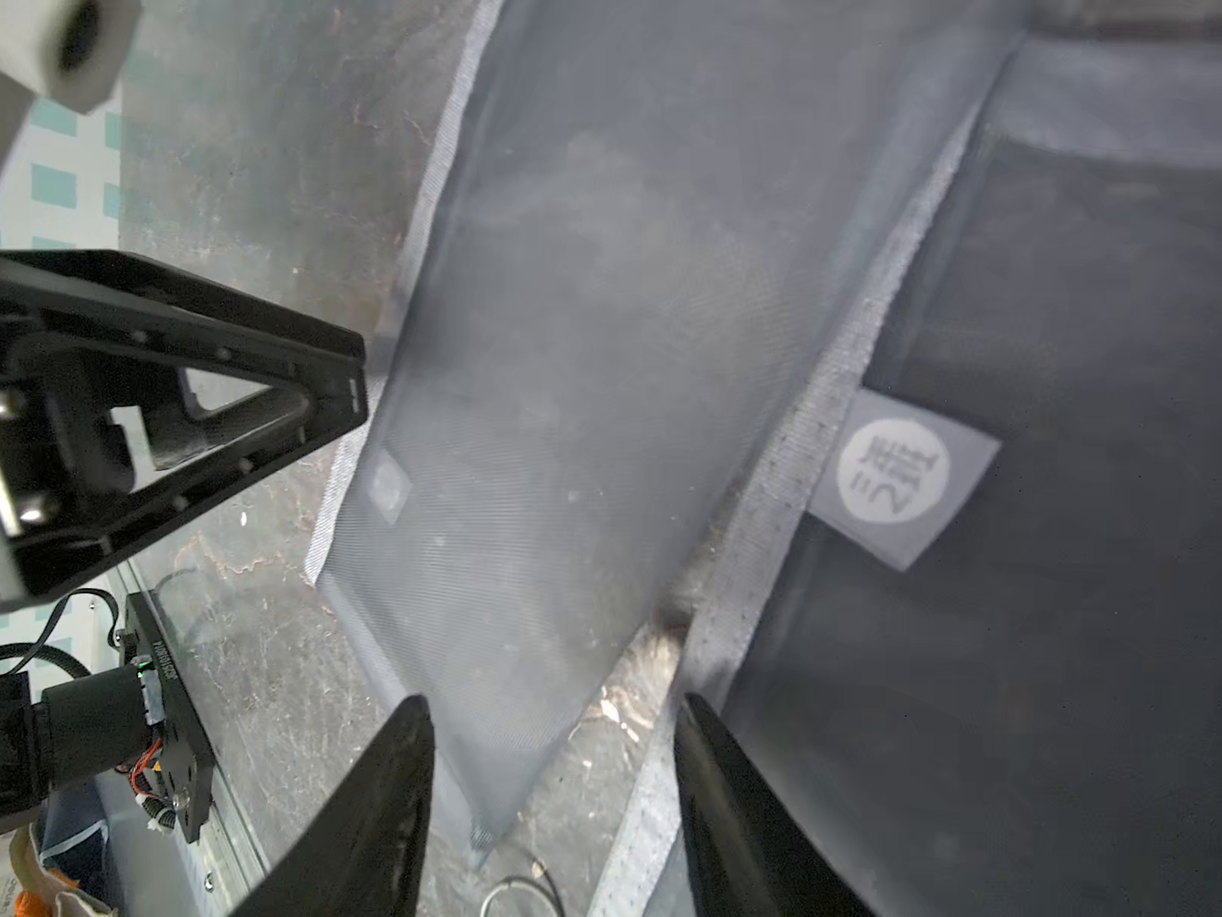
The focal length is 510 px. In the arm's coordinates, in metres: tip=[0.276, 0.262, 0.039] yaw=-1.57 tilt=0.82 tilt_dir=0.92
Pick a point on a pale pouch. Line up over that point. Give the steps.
Pale pouch: pixel (589, 316)
Where the gripper would land: (643, 683)
Error right in the picture ≈ -0.014 m
Error up in the picture ≈ 0.080 m
Picture right, in the arm's axes = (cos(yaw), sin(yaw)) = (cos(-1.57), sin(-1.57)) = (0.001, -1.000)
Picture up, in the arm's axes = (-sin(yaw), cos(yaw)) = (1.000, 0.001)
Move = error right × picture right + error up × picture up = -0.014 × (0.001, -1.000) + 0.080 × (1.000, 0.001) = (0.080, 0.014) m
New position = tip + move = (0.276, 0.262) + (0.080, 0.014) = (0.356, 0.276) m
Distance to move = √(0.080² + 0.014²) = 0.081 m
Lined up to begin with (within 0.02 m)? 0.081 ≥ 0.02, so no
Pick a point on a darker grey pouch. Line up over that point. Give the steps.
Darker grey pouch: pixel (1065, 635)
Where the gripper would land: (643, 683)
Error right in the picture ≈ 0.068 m
Error up in the picture ≈ 0.027 m
Picture right, in the arm's axes = (cos(yaw), sin(yaw)) = (cos(-1.57), sin(-1.57)) = (0.001, -1.000)
Picture up, in the arm's axes = (-sin(yaw), cos(yaw)) = (1.000, 0.001)
Move = error right × picture right + error up × picture up = 0.068 × (0.001, -1.000) + 0.027 × (1.000, 0.001) = (0.027, -0.068) m
New position = tip + move = (0.276, 0.262) + (0.027, -0.068) = (0.303, 0.194) m
Distance to move = √(0.027² + (-0.068)²) = 0.073 m
Lined up to begin with (within 0.02 m)? 0.073 ≥ 0.02, so no
